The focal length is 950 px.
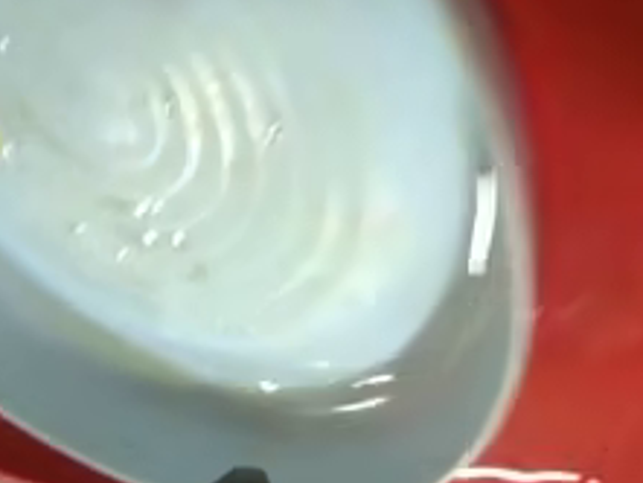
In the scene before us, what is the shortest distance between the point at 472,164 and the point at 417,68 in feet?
0.06

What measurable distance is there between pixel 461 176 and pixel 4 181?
0.353ft

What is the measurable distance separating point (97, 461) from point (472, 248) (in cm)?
11.6

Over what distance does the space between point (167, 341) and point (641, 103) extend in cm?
12.6

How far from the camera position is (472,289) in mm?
159

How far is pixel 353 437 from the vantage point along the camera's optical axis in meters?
0.20

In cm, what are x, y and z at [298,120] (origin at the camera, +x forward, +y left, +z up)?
(15.7, 0.3, 2.0)

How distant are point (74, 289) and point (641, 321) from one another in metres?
0.13

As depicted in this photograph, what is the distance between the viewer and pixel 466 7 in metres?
0.13

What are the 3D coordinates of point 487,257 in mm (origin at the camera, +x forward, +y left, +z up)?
(153, -27, -3)

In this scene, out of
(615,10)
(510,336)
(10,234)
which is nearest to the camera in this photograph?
(615,10)

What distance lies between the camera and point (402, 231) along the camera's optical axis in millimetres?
160

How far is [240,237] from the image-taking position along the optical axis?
0.603 ft

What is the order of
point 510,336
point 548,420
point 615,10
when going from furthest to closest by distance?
point 548,420 > point 510,336 > point 615,10

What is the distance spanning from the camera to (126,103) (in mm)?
177

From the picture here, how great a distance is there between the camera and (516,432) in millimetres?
184

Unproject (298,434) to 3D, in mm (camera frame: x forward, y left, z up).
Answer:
(207, 3, -40)

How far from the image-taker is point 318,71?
0.484 ft

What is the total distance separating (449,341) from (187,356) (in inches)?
2.75

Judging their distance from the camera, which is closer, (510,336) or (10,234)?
(510,336)

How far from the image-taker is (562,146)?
0.14m

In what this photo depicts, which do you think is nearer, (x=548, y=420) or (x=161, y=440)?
(x=548, y=420)

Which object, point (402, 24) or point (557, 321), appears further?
point (557, 321)
